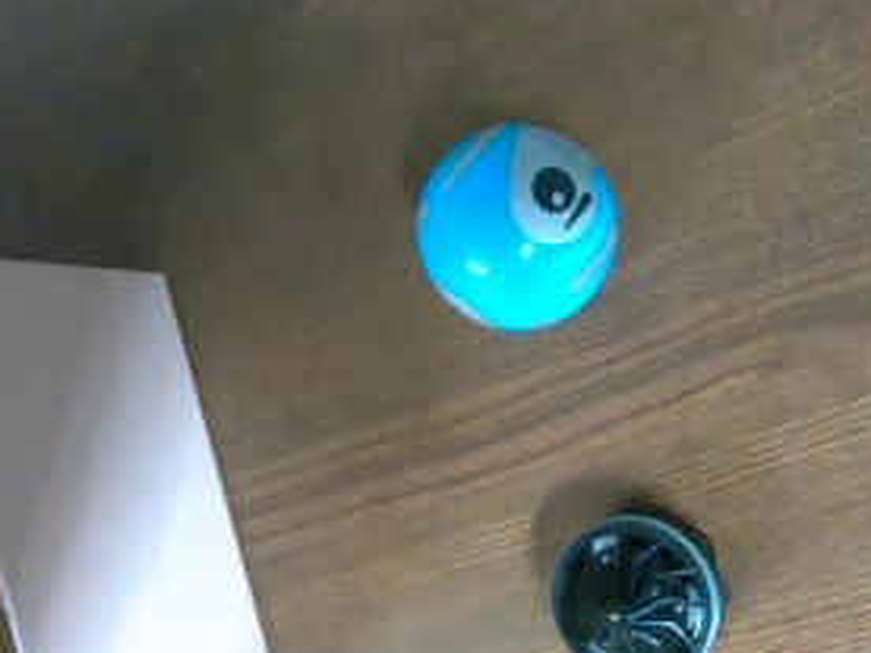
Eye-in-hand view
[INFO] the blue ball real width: 6 cm.
